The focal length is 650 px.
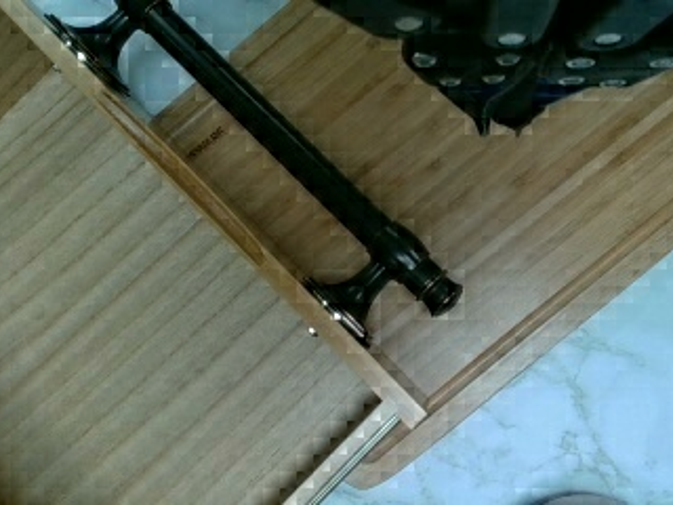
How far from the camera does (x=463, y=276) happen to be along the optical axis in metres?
0.421

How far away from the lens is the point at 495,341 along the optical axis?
16.32 inches

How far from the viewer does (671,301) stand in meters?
0.408

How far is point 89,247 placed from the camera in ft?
1.497

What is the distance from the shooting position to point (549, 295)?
1.352 feet

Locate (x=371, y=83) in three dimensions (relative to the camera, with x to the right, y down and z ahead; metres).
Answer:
(0.024, -0.116, 0.444)

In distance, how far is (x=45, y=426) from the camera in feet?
1.477

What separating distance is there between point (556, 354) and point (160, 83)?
13.04 inches

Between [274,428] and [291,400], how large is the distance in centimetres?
2.0

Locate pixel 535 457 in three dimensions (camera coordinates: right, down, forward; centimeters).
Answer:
(12.7, 13.1, 41.1)

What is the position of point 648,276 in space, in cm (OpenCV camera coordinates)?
(20.2, 1.6, 41.2)

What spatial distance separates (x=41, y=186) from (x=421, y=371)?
293 millimetres

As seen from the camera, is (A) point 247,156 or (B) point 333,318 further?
(A) point 247,156

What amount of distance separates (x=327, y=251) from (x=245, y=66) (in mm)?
144

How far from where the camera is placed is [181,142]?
1.512ft

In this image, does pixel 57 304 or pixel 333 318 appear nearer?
pixel 333 318

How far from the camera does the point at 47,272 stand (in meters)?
0.459

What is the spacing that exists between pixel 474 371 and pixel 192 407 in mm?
186

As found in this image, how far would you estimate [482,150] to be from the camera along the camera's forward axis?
16.82 inches

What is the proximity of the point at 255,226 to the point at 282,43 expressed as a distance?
13.0cm
